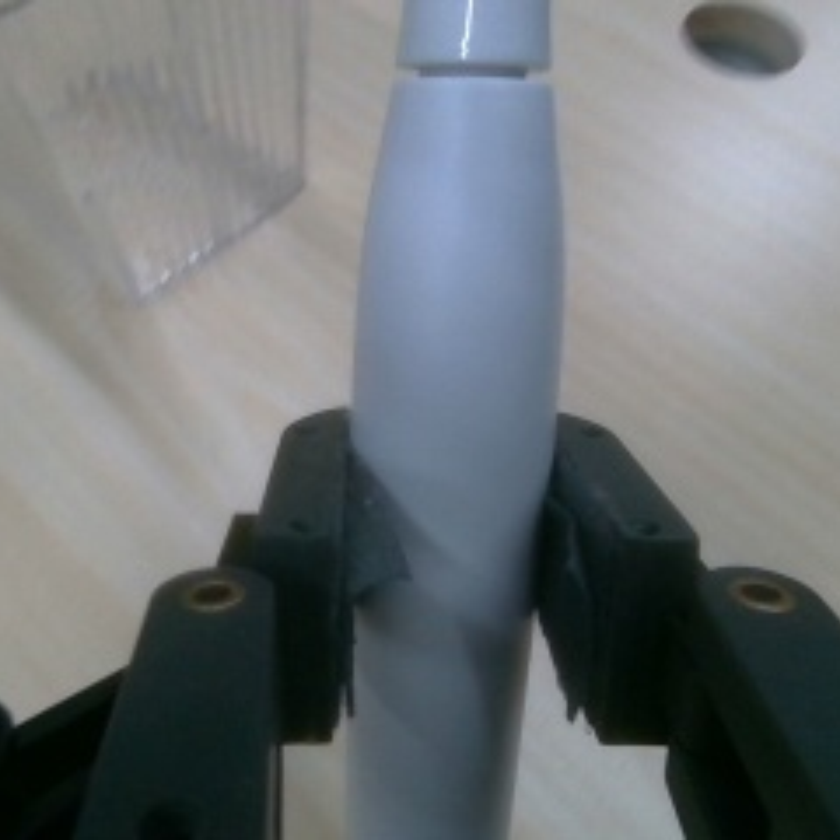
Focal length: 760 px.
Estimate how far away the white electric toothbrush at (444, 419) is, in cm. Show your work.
True span ≈ 2.3 cm
Edges: (351, 414), (554, 425)
Span in pixels = √((554 - 351)² + (425 - 414)²) = 203 px
Depth = focal length · true span / span in pixels = 760 · 2.3 / 203 = 8.6 cm
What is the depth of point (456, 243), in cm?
7.8
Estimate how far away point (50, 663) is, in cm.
19.9
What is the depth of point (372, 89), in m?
0.295
